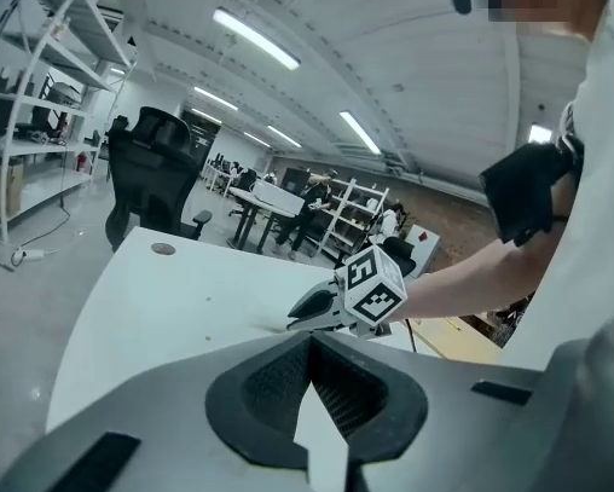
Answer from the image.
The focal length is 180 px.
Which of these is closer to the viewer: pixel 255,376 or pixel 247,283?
Pixel 255,376

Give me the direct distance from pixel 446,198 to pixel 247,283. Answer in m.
4.209m

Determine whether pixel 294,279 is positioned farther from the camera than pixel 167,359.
Yes

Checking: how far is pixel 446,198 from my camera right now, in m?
3.159m

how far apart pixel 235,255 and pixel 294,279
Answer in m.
0.193m

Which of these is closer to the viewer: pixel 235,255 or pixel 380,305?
Pixel 380,305

